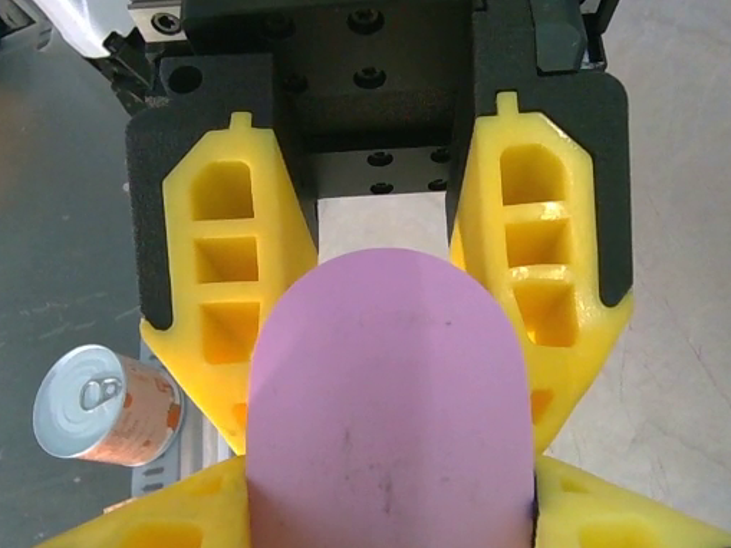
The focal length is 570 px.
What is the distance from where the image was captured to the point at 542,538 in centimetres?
6.9

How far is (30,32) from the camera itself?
0.71 metres

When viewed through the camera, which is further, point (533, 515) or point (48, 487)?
point (48, 487)

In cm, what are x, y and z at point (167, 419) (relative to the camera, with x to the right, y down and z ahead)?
(-14.0, 10.3, 40.0)

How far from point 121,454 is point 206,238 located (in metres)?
0.34

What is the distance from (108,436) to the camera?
36.3cm

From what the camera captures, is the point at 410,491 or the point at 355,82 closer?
the point at 410,491

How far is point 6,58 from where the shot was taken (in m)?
0.70

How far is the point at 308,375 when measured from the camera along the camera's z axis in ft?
0.26

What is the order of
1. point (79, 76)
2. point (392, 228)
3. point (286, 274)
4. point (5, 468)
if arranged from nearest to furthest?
point (286, 274) → point (392, 228) → point (5, 468) → point (79, 76)

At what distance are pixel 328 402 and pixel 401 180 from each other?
0.271 ft

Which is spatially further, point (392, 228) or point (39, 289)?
point (39, 289)

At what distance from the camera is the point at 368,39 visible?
0.11m

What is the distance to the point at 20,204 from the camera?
582 millimetres

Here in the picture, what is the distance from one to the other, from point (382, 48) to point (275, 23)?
0.067 ft

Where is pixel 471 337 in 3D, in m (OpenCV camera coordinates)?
(0.015, 0.009, 0.077)

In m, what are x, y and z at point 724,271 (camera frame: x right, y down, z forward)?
(0.216, -0.001, 0.332)

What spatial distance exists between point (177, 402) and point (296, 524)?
0.36 metres

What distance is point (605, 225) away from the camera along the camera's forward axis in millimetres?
92

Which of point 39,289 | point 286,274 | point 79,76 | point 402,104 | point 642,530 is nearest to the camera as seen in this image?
point 642,530

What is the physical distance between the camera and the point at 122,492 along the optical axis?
0.41 meters

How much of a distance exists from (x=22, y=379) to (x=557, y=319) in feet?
1.70

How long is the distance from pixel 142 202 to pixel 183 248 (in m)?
0.01
